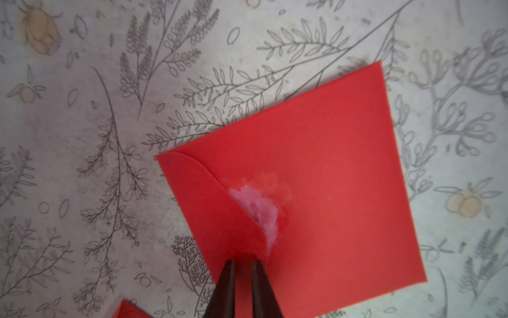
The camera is 9cm above the work surface.
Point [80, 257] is 0cm above the work surface.
